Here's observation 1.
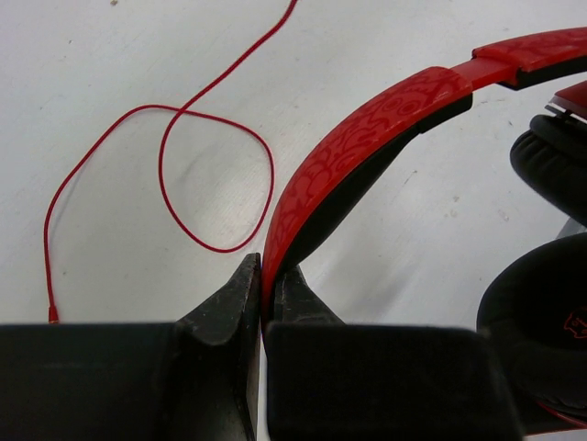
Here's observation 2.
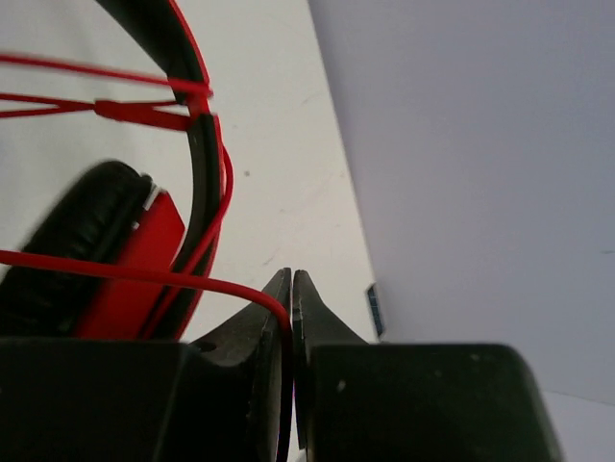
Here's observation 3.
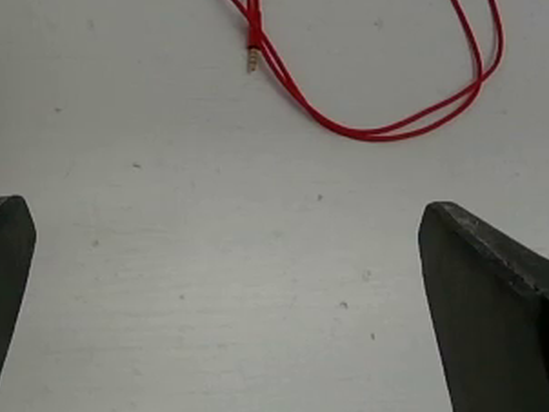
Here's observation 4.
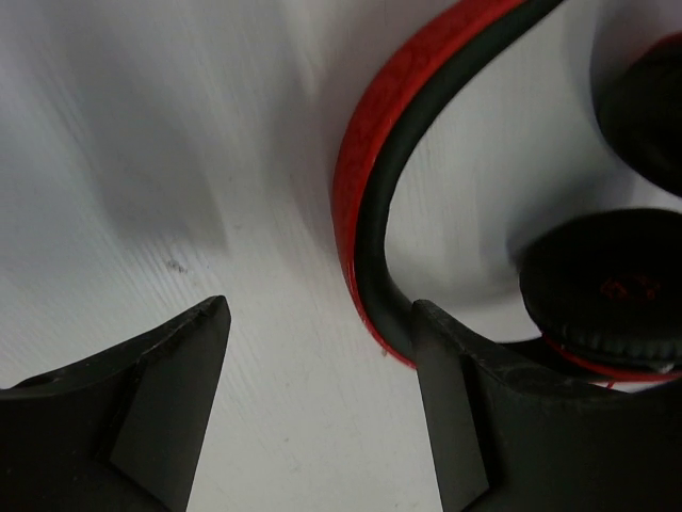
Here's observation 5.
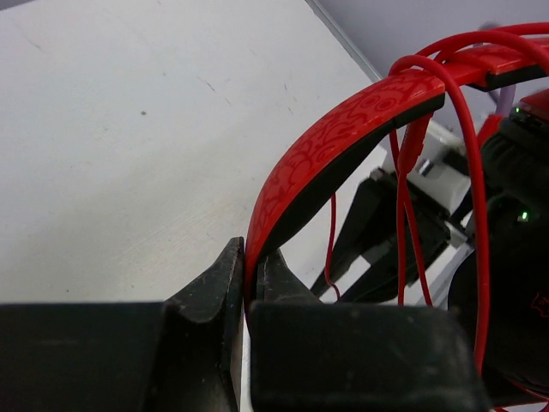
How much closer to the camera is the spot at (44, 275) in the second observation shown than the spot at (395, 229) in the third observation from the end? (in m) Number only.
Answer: 0.265
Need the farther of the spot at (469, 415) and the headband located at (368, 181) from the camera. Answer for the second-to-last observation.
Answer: headband located at (368, 181)
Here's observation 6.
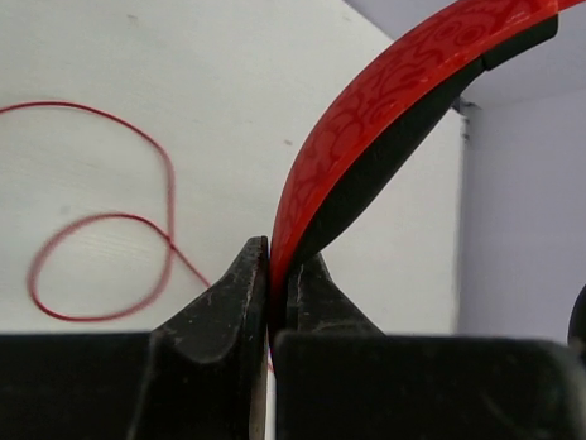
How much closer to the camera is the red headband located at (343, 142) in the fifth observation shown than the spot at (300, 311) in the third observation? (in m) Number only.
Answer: 0.256
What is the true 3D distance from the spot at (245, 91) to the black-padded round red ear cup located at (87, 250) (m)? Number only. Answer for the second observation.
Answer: 0.356
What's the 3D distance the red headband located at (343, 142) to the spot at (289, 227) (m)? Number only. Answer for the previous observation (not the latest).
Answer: 0.032
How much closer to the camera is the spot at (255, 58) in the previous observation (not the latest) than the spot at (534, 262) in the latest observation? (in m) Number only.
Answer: 0.225
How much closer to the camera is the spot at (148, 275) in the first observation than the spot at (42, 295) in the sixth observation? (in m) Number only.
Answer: 0.064
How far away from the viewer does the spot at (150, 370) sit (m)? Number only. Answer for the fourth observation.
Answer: 0.090
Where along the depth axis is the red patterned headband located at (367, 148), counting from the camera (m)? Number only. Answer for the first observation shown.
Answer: 0.093
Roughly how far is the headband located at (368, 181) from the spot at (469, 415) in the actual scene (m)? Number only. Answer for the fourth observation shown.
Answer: 0.077
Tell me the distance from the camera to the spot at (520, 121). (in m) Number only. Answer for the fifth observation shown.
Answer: 0.112
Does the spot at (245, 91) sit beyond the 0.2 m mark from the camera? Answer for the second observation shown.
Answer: yep
